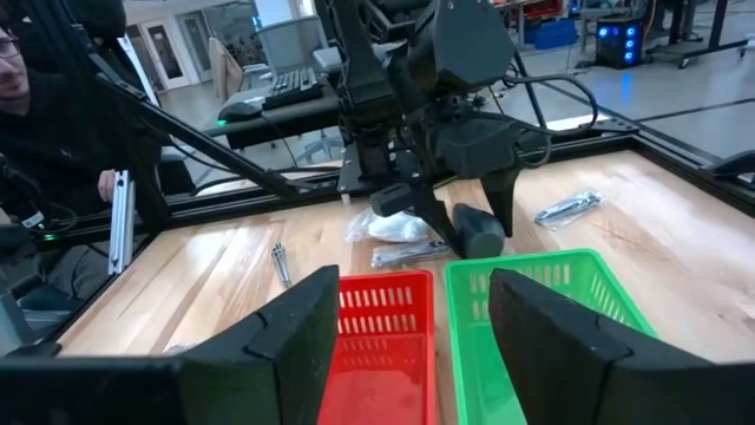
To centre the green basket at (x=572, y=272) in the photo, should the camera be panned right or left? Format: JSON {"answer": "right"}
With x increasing rightward, is the step dx from the image centre to the green basket at (x=572, y=272) positive? Format: JSON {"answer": "yes"}
